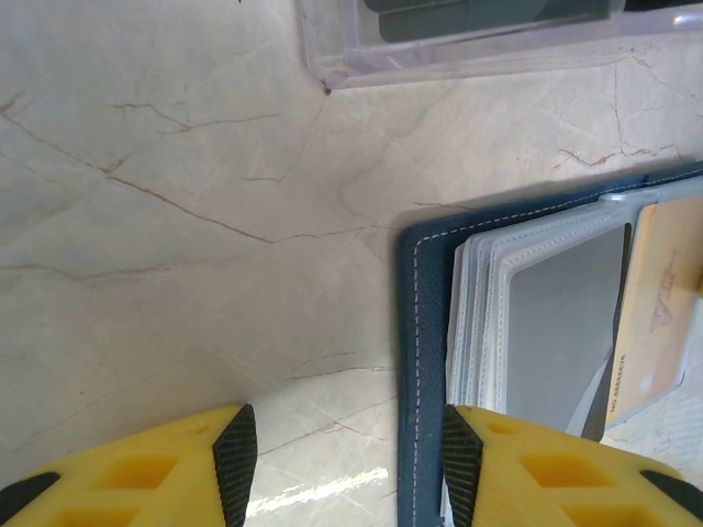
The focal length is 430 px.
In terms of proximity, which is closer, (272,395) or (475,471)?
(475,471)

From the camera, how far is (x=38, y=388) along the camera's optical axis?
0.230 feet

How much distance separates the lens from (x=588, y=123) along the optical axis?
12.7 cm

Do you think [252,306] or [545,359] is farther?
[545,359]

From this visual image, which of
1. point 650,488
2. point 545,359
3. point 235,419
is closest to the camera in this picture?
point 650,488

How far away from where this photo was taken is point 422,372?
0.11 meters

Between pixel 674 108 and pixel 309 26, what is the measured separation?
143 mm

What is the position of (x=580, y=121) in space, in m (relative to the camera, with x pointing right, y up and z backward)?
(0.068, 0.042, -0.124)

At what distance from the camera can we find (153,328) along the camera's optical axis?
0.08 meters

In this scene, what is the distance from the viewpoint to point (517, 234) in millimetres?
110

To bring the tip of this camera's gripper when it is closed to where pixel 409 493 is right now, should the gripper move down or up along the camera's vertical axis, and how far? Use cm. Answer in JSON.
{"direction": "down", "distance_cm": 3.2}

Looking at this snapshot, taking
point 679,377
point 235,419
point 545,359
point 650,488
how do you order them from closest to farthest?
point 650,488 < point 235,419 < point 545,359 < point 679,377

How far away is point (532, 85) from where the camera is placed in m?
0.11

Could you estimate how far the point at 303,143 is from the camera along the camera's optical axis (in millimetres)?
83

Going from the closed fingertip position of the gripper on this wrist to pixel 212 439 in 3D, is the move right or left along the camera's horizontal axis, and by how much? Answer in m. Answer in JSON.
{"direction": "left", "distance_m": 0.023}

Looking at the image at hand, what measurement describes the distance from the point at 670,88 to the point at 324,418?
6.14 inches

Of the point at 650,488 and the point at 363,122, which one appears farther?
the point at 363,122

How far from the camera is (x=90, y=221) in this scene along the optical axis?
6.8 centimetres

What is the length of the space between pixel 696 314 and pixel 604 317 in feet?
0.27

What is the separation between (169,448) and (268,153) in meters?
0.05

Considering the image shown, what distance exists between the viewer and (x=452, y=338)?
11.3 centimetres

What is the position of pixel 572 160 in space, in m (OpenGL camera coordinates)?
(0.068, 0.031, -0.127)

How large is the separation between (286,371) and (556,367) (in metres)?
0.09

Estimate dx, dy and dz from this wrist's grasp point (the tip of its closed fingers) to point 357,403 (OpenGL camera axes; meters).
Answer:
(0.002, 0.000, -0.016)

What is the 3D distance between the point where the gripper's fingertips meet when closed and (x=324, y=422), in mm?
13

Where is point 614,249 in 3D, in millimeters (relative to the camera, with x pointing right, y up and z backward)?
(84, 5, -133)
